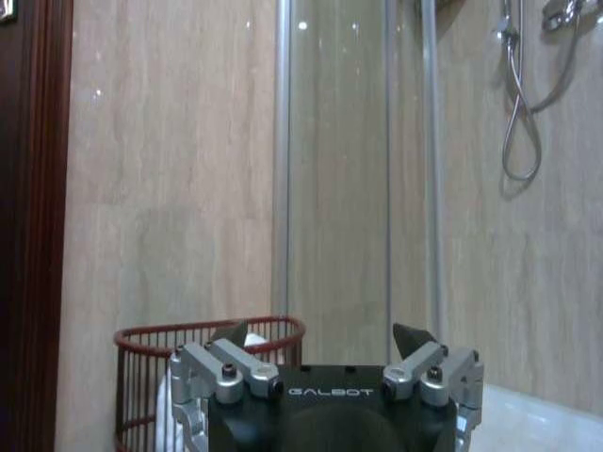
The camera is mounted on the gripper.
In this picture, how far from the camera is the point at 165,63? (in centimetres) 72.6 centimetres
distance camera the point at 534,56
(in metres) 1.152 metres
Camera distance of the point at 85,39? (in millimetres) 628 millimetres
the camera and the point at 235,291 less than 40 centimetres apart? no
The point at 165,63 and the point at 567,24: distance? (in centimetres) 133.3 centimetres
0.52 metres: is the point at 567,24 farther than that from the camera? yes
